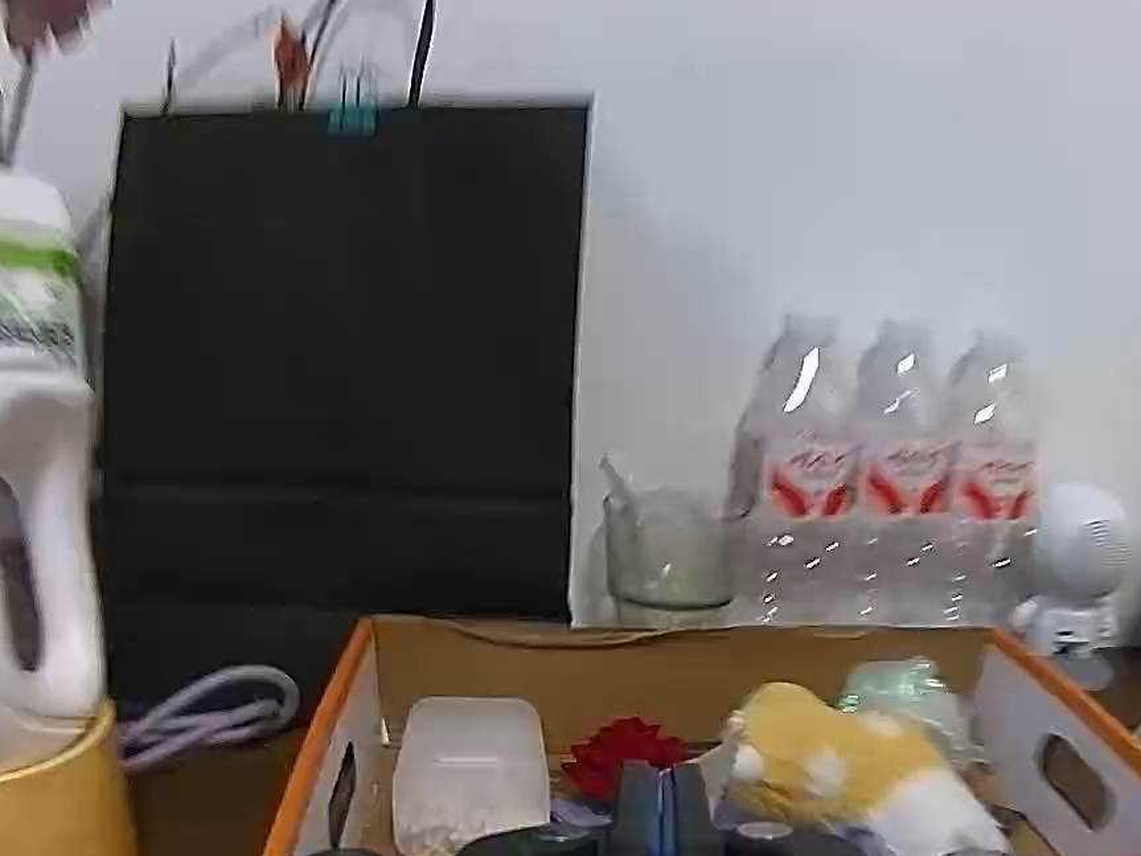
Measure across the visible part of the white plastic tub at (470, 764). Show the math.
True size ≈ 6.5 cm
Edge pixels: (392, 787), (550, 777)
Apparent size = √((550 - 392)² + (787 - 777)²) = 158 px
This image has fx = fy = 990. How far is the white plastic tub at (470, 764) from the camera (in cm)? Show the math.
Depth = focal length × true size / apparent size = 990 × 6.5 / 158 = 40.7 cm
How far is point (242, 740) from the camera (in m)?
0.47
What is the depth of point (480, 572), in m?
0.49
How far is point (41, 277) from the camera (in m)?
0.30
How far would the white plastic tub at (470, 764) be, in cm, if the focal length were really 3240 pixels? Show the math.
Depth = focal length × true size / apparent size = 3240 × 6.5 / 158 = 133.3 cm
